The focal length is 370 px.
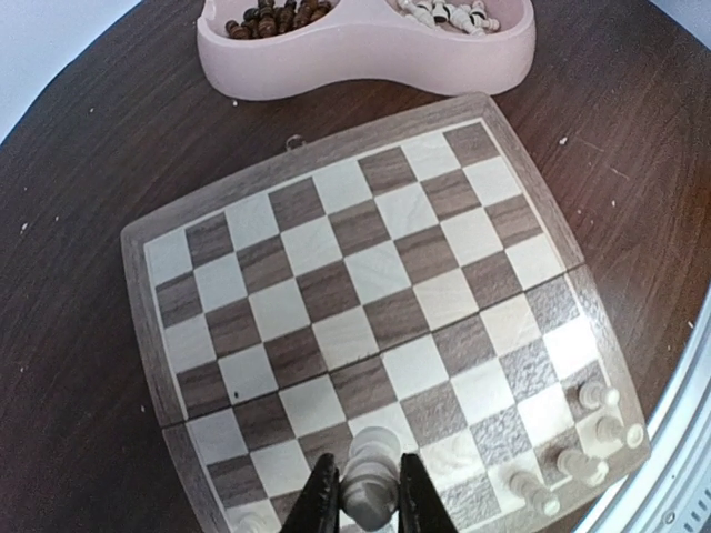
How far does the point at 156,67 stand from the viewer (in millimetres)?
299

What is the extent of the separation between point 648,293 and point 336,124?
0.27 metres

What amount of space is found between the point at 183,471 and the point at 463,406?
17.3cm

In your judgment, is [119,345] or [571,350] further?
[119,345]

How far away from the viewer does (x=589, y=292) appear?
8.12 inches

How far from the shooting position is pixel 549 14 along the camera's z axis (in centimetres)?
29.9

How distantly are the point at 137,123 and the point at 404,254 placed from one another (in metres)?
0.28

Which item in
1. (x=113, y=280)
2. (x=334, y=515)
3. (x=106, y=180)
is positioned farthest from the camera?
(x=106, y=180)

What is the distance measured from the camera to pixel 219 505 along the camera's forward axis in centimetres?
18.5

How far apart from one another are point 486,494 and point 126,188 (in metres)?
0.35

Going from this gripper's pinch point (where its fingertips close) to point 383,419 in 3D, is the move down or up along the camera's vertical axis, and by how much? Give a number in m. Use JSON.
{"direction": "down", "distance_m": 0.025}

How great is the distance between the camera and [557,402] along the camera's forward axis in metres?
0.19

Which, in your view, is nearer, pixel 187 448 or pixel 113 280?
pixel 187 448

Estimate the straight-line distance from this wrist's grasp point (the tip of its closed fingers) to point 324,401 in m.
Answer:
0.11

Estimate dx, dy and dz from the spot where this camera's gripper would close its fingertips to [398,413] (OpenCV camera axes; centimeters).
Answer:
(1.7, 2.2, 10.3)

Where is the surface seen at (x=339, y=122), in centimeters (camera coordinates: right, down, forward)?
(-2.0, -11.9, 26.9)

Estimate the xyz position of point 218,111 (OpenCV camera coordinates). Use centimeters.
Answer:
(-12.4, -14.0, 27.8)

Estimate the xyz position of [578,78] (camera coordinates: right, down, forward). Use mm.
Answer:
(198, -186, 277)

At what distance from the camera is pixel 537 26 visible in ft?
0.97

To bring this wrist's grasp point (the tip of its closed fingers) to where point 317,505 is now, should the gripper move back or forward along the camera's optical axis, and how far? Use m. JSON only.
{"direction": "back", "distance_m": 0.026}

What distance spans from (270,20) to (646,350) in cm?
40.2

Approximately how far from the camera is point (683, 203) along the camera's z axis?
245 mm

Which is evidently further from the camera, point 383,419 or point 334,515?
point 383,419

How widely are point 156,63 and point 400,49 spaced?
25.3 centimetres

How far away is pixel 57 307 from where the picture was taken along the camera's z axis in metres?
0.24

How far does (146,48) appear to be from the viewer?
12.18 inches

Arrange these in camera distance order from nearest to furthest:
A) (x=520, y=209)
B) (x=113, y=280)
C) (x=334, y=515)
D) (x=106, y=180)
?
(x=334, y=515), (x=520, y=209), (x=113, y=280), (x=106, y=180)
